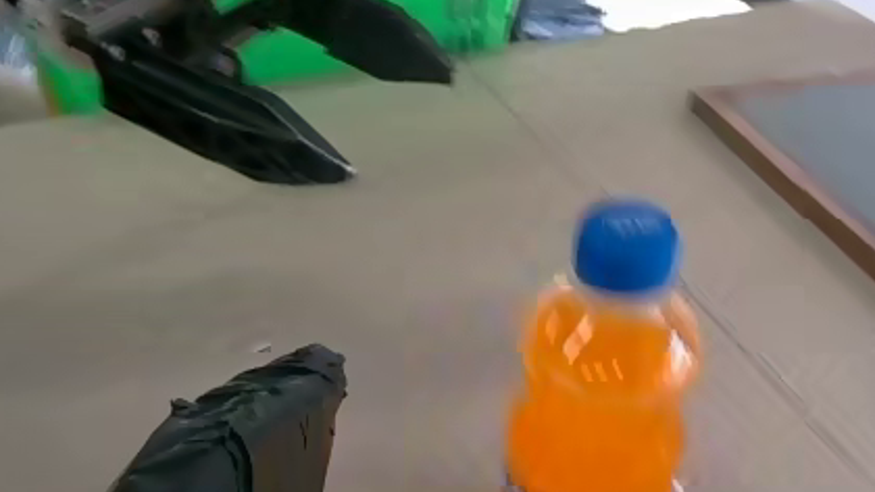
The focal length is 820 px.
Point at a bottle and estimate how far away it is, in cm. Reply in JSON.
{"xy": [609, 349], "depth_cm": 22.5}
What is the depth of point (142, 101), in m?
0.248
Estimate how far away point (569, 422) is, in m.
0.242
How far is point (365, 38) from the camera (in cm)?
30.4
